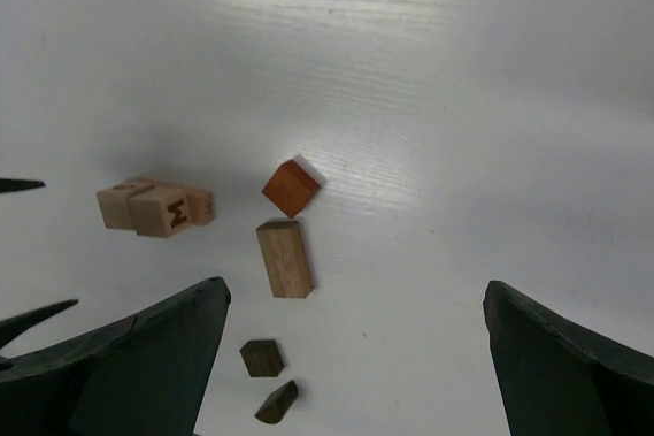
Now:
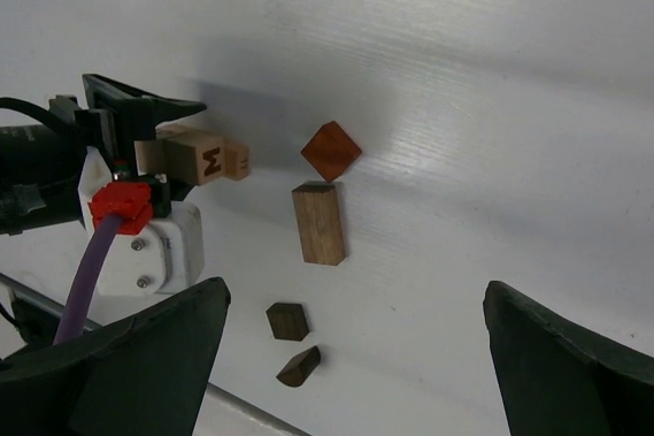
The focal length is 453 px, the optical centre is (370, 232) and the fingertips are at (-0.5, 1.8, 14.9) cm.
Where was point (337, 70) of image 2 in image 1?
[290, 113]
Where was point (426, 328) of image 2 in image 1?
[400, 351]
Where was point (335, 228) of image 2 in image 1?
[301, 261]
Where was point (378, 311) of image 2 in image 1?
[351, 339]
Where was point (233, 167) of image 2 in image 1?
[198, 213]
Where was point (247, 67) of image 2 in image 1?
[204, 117]
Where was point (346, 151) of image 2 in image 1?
[305, 187]
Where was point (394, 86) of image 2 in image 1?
[345, 124]
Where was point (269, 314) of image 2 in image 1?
[243, 353]
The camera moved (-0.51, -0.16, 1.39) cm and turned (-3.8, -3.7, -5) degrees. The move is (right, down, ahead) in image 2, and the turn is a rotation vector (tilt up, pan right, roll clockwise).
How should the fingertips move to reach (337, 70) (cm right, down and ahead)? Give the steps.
In image 1: (290, 113)
Lens distortion: small
Corrected for the turn = (290, 113) rotated by (3.8, 3.7, 5) degrees = (331, 76)
Parallax in x = 331 - 337 = -6 px, too small to triangulate
Depth by eye ~ 29.4 cm
Right of the camera = (x - centre x) * depth / focal length = (337 - 370) * 29.4 / 453 = -2.1 cm
Down from the camera = (y - centre y) * depth / focal length = (70 - 232) * 29.4 / 453 = -10.5 cm
Offset = (right, down, depth) - fingertips = (-2.1, -10.5, 29.4) - (-0.5, 1.8, 14.9) = (-1.6, -12.3, 14.5) cm
Between the fingers? no
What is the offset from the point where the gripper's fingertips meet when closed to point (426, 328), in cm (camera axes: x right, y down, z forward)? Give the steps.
In image 1: (400, 351)
Lens distortion: small
Corrected for the turn = (400, 351) rotated by (3.8, 3.7, 5) degrees = (420, 323)
Parallax in x = 420 - 426 = -6 px, too small to triangulate
Depth by eye ~ 34.9 cm
Right of the camera = (x - centre x) * depth / focal length = (426 - 370) * 34.9 / 453 = 4.3 cm
Down from the camera = (y - centre y) * depth / focal length = (328 - 232) * 34.9 / 453 = 7.4 cm
Offset = (right, down, depth) - fingertips = (4.3, 7.4, 34.9) - (-0.5, 1.8, 14.9) = (4.8, 5.6, 20.0) cm
Between the fingers? no
